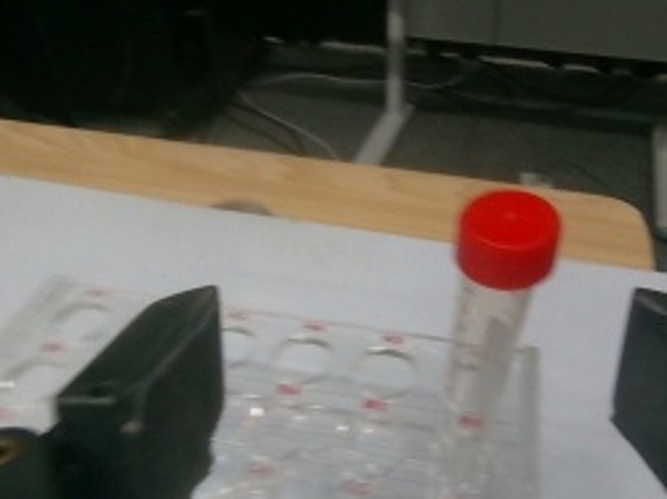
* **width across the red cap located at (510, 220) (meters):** 0.019
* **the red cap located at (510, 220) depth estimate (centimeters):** 11.6
